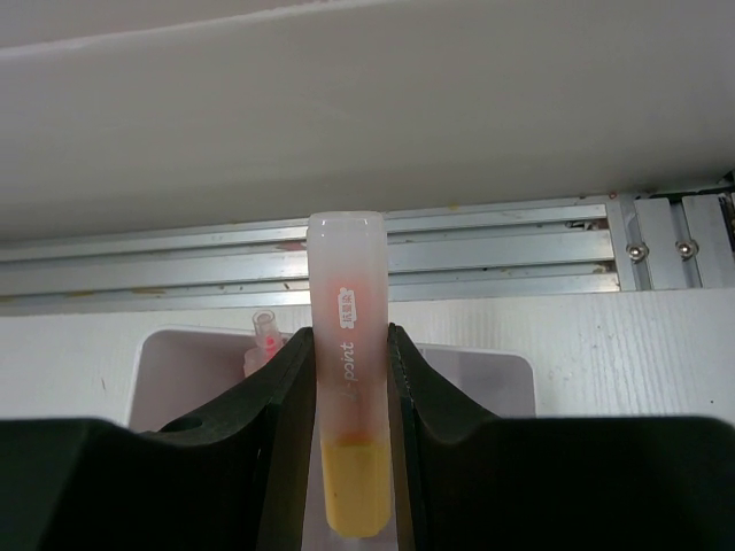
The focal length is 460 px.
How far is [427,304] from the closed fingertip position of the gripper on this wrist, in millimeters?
143

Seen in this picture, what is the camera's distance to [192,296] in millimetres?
333

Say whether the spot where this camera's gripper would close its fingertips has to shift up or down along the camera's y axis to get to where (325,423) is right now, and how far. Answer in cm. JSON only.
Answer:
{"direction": "down", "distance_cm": 2.7}

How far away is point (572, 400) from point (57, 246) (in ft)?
1.298

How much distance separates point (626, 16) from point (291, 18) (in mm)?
134

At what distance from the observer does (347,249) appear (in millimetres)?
133

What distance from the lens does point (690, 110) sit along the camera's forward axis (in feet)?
0.771

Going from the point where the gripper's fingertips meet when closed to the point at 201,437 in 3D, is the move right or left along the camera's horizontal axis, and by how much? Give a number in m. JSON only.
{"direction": "left", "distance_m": 0.018}

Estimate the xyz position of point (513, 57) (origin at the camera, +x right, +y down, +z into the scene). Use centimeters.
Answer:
(6.4, -9.8, 20.1)

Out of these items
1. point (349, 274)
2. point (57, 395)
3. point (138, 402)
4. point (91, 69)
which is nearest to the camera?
point (349, 274)

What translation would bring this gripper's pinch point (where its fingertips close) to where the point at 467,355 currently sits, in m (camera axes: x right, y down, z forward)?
(0.047, 0.014, 0.045)

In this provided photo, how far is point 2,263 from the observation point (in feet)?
1.207

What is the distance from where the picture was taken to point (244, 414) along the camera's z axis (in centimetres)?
7.9

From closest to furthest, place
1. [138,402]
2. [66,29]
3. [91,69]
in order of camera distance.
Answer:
[138,402], [66,29], [91,69]

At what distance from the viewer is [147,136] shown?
0.827 feet

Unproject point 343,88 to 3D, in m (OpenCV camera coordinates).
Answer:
(-0.013, -0.092, 0.220)

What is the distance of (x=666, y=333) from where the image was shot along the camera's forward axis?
0.257 meters

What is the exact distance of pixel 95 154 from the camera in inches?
10.49

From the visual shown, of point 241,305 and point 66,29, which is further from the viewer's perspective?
point 241,305

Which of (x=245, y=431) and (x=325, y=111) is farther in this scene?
(x=325, y=111)

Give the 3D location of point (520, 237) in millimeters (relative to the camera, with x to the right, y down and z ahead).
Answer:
(103, -28, 308)

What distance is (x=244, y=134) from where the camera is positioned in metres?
0.253

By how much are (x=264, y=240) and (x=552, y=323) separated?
0.679 feet

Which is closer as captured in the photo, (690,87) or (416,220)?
(690,87)

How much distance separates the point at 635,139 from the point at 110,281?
0.372 m

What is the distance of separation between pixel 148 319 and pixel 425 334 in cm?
18.9

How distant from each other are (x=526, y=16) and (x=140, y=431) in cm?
21.3
